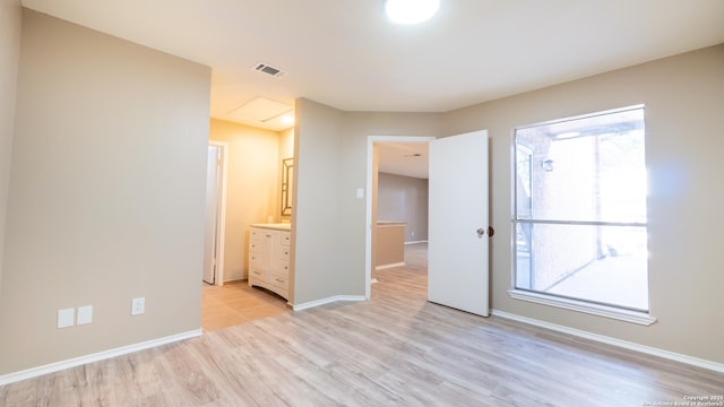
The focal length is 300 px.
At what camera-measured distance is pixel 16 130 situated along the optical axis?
184 cm

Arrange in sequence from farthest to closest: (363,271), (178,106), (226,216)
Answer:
(226,216) → (363,271) → (178,106)

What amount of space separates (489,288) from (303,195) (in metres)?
2.26

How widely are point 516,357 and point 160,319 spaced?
2752mm

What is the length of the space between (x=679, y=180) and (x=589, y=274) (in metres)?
1.03

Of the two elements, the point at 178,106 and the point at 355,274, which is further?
the point at 355,274

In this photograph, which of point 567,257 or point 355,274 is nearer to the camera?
point 567,257

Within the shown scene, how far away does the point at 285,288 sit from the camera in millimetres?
3482

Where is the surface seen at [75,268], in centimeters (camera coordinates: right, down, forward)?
(-193, 44, 202)

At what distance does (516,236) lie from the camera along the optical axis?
10.4ft

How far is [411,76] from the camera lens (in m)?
2.73

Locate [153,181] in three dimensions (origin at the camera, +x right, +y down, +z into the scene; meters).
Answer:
(-1.61, -0.17, 2.31)

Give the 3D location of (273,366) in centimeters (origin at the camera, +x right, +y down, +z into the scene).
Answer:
(-61, 113, 206)

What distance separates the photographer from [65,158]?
1986 millimetres

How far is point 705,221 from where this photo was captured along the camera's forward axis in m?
2.17

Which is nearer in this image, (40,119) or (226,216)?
(40,119)

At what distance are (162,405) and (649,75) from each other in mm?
4105

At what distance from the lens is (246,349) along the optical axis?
2303 mm

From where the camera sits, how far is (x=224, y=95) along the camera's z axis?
10.7 ft

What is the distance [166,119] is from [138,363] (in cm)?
180

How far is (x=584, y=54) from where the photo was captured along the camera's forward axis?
7.60 feet

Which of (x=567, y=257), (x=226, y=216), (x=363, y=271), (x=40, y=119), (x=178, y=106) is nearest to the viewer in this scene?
(x=40, y=119)

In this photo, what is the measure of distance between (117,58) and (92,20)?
24cm
